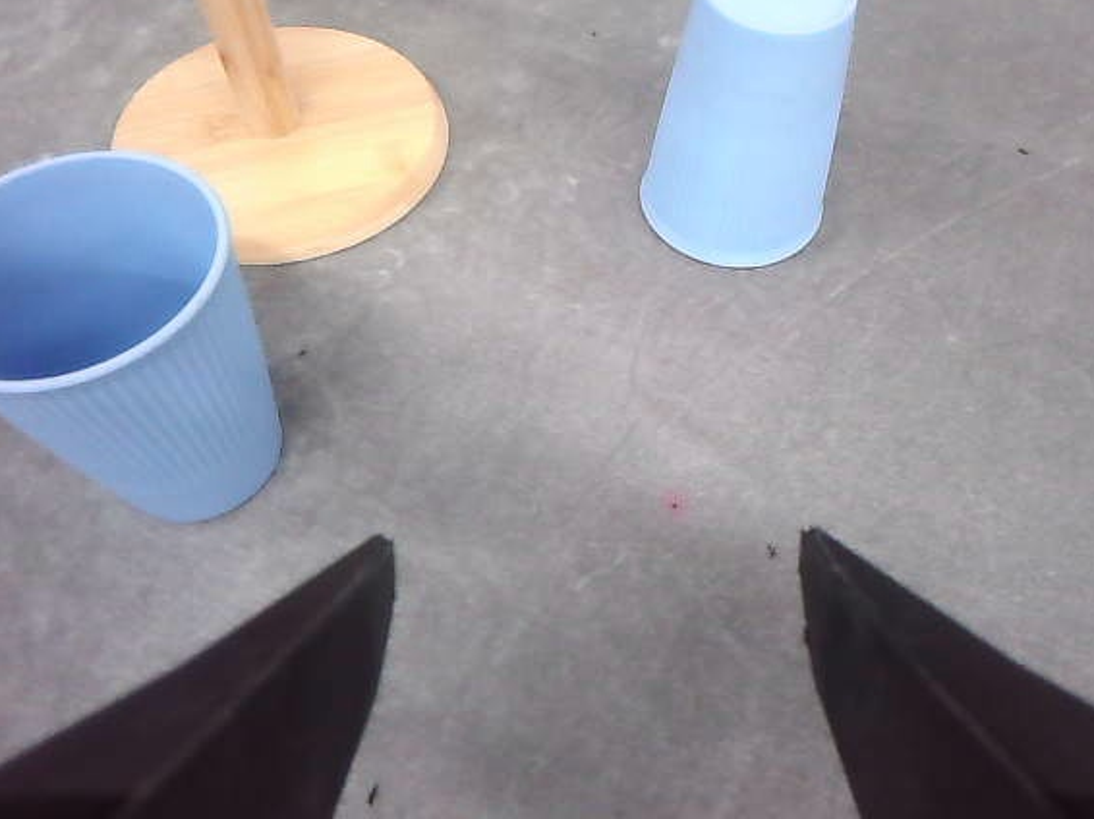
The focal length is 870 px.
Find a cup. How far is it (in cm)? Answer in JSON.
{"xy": [109, 331], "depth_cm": 28.9}
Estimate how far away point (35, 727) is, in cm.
26.6
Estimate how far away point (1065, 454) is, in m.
0.331
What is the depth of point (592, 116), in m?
0.430
